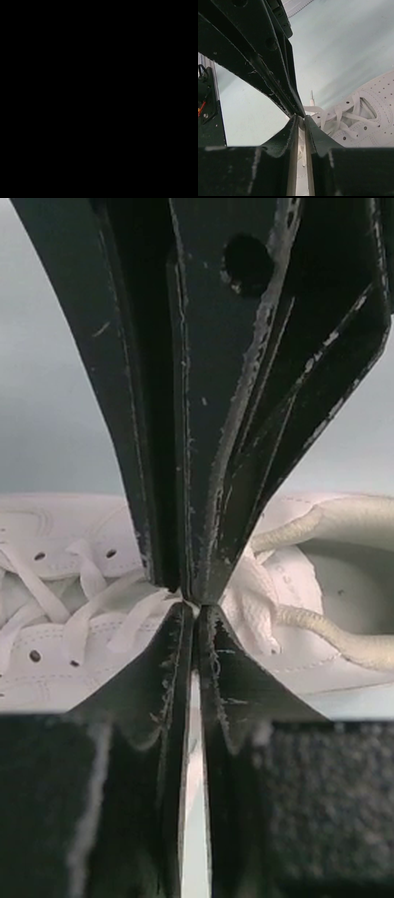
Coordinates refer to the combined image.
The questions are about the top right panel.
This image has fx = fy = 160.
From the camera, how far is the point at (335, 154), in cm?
3.3 centimetres

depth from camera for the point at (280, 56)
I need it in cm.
11.9 centimetres

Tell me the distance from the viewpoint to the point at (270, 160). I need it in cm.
4.3 centimetres

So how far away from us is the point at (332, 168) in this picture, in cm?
3.3 centimetres

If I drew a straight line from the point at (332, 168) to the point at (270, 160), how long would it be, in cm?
1.7 centimetres

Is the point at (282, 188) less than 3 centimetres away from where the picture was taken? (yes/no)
no

